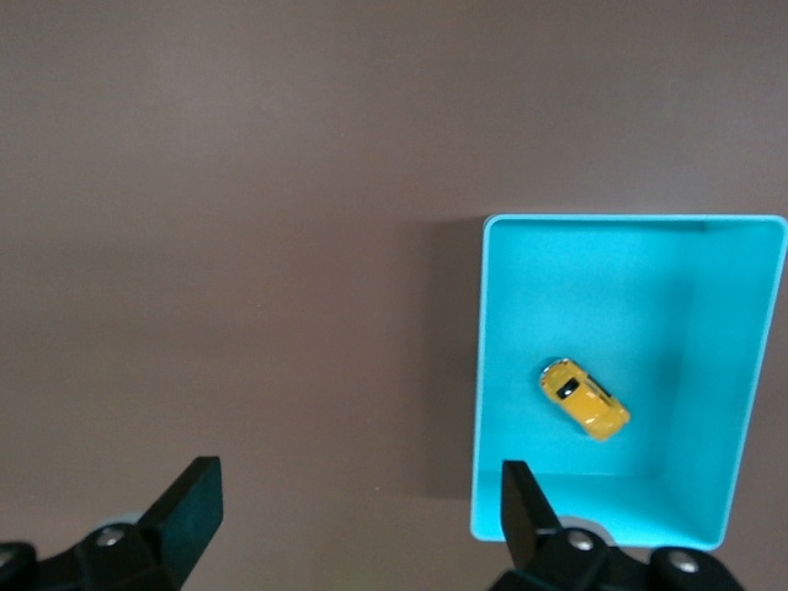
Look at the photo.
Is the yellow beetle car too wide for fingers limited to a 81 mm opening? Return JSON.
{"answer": false}
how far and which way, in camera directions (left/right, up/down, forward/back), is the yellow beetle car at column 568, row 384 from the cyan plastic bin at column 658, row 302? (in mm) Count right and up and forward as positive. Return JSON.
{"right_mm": -96, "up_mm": -85, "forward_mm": -4}
